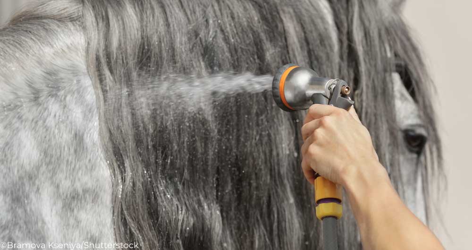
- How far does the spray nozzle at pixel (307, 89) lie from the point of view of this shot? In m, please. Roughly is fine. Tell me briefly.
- The camera is 1.12 m from the spray nozzle at pixel (307, 89).
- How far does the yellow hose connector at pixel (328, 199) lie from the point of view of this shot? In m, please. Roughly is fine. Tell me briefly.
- The camera is 1.05 m from the yellow hose connector at pixel (328, 199).
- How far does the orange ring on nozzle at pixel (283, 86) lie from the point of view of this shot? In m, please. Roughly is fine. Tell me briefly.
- The camera is 1.13 m from the orange ring on nozzle at pixel (283, 86).
